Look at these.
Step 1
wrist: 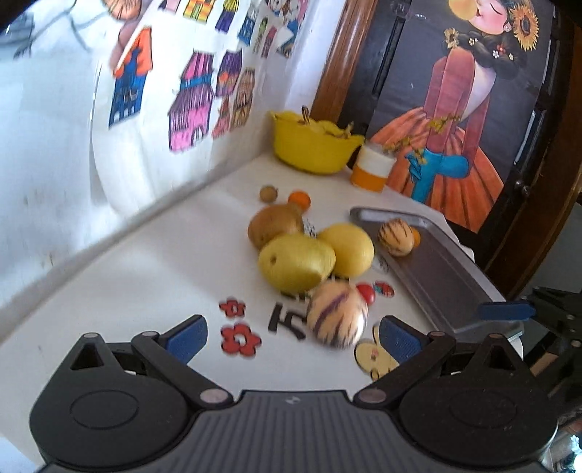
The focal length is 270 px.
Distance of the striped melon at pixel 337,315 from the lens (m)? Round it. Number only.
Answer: 0.19
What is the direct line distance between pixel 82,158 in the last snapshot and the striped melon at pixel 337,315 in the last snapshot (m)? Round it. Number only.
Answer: 0.22
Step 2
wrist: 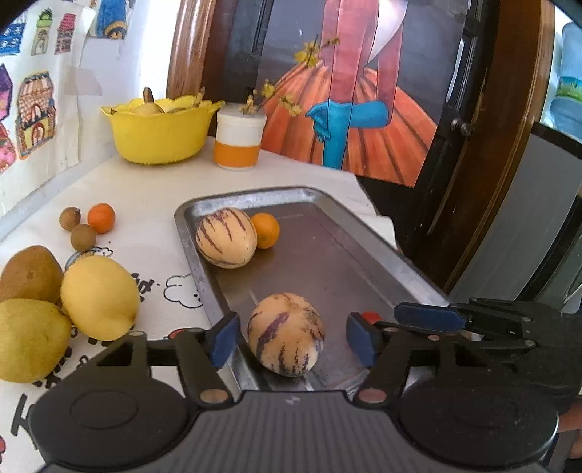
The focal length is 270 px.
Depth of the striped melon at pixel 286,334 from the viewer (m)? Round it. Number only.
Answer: 0.15
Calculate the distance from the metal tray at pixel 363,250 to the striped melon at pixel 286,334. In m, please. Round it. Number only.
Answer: 0.18
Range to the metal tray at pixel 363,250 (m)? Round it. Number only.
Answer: 0.29
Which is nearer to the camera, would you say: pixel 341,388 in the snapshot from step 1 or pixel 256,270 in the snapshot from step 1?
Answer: pixel 341,388 in the snapshot from step 1
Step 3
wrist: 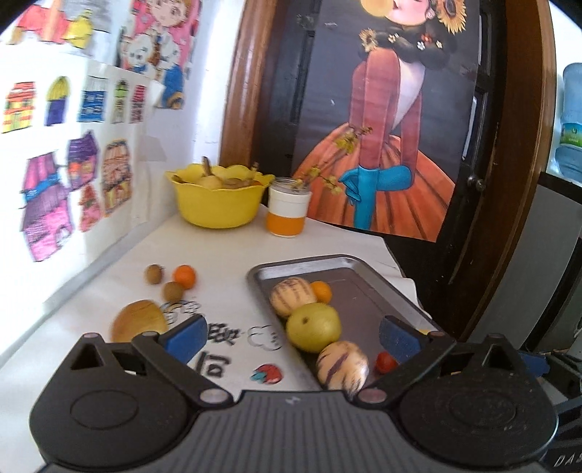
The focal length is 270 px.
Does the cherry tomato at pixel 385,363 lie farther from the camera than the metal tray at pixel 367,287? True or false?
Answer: False
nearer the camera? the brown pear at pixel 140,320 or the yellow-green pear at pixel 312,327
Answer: brown pear
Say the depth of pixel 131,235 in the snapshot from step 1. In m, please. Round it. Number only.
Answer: 0.22
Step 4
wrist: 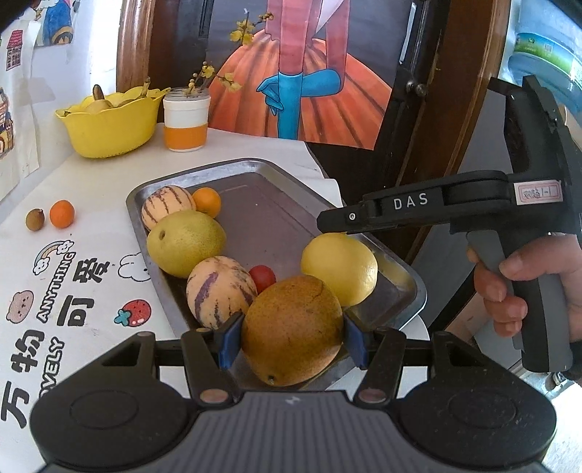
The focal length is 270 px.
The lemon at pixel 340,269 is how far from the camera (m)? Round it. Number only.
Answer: 0.18
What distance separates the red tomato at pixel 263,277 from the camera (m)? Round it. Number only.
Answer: 0.20
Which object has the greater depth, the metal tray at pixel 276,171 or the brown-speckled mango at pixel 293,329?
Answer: metal tray
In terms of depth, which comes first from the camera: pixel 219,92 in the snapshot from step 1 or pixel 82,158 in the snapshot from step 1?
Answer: pixel 82,158 in the snapshot from step 1
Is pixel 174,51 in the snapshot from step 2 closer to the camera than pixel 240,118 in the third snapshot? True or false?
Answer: True
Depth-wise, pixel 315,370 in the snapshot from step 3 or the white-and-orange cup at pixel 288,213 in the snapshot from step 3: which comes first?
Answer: pixel 315,370 in the snapshot from step 3
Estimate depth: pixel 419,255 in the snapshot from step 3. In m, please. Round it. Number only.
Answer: 0.97
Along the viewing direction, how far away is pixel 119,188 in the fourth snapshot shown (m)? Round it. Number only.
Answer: 0.30
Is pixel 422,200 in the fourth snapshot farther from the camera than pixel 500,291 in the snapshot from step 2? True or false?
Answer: False
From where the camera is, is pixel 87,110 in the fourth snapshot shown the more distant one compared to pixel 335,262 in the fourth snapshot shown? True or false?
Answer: True
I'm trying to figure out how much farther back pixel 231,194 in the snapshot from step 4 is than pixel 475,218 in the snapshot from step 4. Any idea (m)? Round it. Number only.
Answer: 0.19
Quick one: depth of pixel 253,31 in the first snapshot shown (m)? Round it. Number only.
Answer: 0.27
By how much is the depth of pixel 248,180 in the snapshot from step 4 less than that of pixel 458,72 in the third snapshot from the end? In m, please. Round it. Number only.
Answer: 0.27
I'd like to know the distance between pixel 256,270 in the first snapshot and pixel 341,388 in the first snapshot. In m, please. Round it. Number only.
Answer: 0.13
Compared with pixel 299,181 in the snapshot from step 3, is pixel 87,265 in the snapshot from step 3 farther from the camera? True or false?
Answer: False
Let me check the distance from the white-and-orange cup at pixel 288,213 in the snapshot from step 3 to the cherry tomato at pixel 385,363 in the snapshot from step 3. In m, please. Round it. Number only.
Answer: 0.34
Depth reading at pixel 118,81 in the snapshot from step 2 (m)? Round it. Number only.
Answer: 0.35
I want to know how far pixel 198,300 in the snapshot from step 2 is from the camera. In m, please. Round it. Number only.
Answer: 0.20
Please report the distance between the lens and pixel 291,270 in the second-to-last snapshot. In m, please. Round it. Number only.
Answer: 0.41
